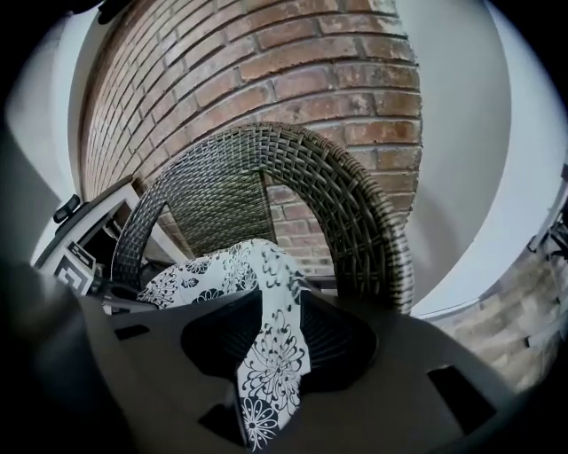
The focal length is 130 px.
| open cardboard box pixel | not in this picture |
| depth to the chair seen at (356, 204) | 4 inches |
| point (281, 137) distance from lens | 6 inches |
